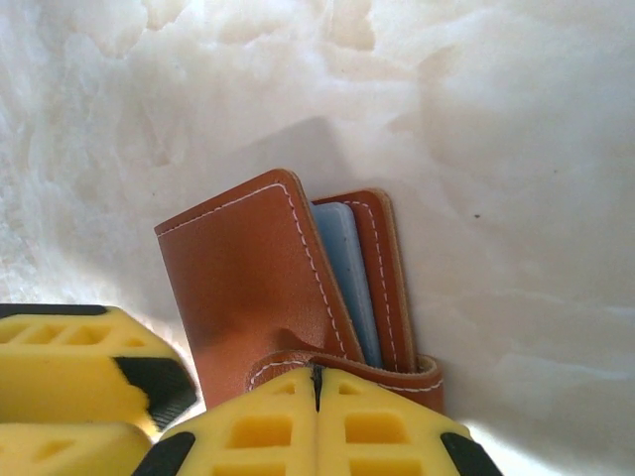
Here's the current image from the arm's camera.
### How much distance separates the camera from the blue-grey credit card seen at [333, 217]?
93 millimetres.

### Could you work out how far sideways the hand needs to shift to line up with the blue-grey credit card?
Right by 3 millimetres.

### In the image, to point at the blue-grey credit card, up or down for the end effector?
Up.

